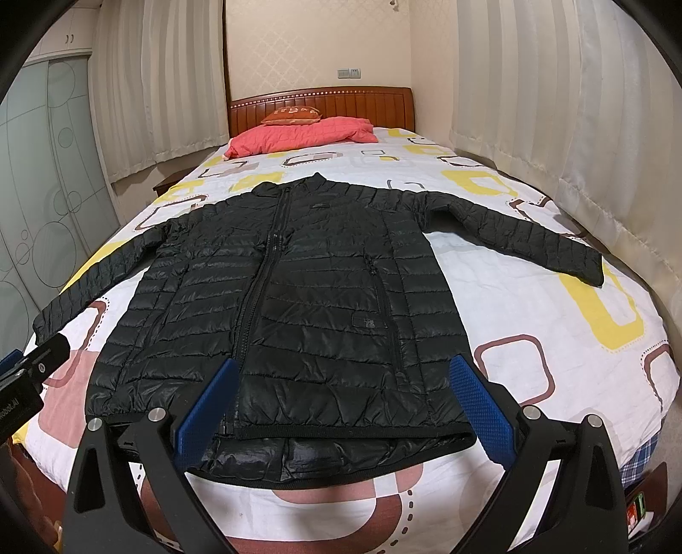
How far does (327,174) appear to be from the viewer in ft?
2.64

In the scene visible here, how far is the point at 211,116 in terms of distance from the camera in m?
1.45

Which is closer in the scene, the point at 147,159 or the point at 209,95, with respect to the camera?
the point at 209,95

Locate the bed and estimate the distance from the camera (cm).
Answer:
(533, 324), 29.4 cm

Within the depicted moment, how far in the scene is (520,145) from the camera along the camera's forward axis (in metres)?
0.64

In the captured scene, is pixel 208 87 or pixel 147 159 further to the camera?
pixel 147 159

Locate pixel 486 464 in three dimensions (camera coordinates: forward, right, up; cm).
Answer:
(16.9, 12.7, -16.0)

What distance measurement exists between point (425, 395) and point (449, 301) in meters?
0.14

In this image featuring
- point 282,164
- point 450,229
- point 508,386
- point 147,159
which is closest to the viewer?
point 508,386

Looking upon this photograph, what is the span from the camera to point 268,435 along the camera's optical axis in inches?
6.94

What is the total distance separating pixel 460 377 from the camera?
98 mm

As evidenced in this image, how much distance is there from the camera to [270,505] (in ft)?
0.50

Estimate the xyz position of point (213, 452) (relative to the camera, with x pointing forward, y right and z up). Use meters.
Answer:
(0.164, -0.109, -0.137)

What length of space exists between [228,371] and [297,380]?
0.449ft

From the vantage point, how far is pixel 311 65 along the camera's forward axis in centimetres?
139.4

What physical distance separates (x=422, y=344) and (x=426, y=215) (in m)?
0.30

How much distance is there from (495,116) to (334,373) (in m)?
1.06

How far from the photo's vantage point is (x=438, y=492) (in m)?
0.16
